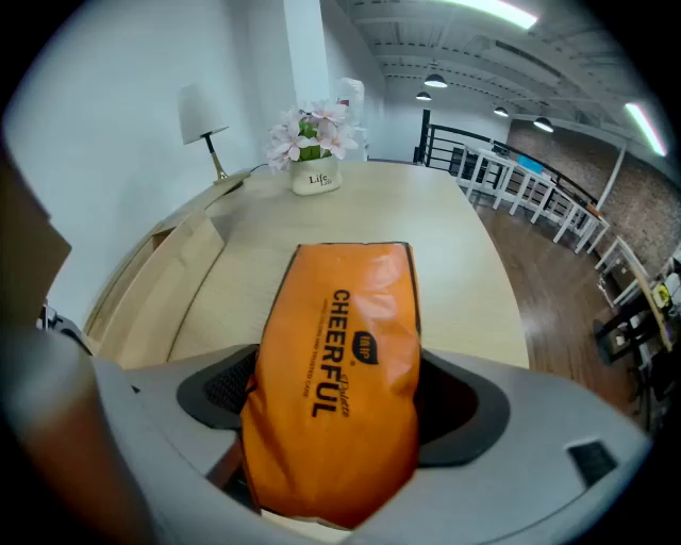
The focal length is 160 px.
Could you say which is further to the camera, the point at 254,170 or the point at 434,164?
the point at 434,164

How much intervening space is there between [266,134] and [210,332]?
1.20 meters

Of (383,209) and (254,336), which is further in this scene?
(383,209)

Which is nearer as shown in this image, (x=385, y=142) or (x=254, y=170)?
(x=254, y=170)

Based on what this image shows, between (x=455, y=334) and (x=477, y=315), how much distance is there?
0.117ft

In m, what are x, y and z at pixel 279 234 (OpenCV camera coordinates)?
(-0.097, -0.059, 0.249)

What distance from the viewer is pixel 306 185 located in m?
0.33

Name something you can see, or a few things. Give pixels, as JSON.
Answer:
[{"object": "orange tissue pack", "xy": [334, 373]}]

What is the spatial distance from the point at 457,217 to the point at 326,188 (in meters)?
0.28

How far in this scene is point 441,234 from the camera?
21.6cm

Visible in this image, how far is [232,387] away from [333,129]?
13.93 inches

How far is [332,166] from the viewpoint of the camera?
1.044 feet

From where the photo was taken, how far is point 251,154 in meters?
0.77

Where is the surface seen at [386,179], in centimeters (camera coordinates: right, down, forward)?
(12.8, -24.5, 38.7)

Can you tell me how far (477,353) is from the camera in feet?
0.35

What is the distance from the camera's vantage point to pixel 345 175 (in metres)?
0.43

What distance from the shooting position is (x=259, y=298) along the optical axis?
6.63 inches

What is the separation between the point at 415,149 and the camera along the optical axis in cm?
369.1
